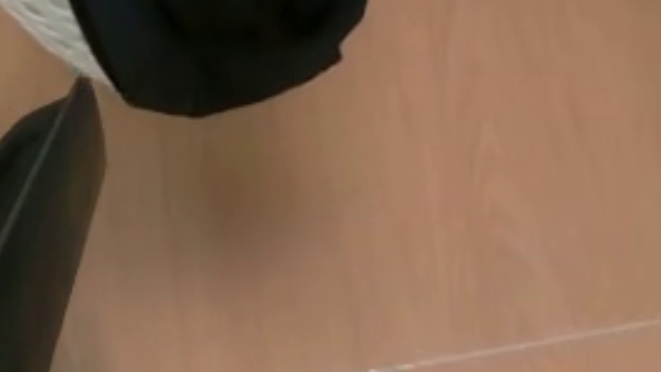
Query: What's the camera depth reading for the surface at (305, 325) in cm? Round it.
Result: 70cm
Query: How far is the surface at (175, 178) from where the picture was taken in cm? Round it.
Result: 74cm
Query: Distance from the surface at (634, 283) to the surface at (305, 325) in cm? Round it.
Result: 29cm
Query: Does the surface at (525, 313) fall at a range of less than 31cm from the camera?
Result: No
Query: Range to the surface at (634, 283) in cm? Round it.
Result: 72cm
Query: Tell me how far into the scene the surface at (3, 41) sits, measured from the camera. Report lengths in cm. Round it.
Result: 77cm
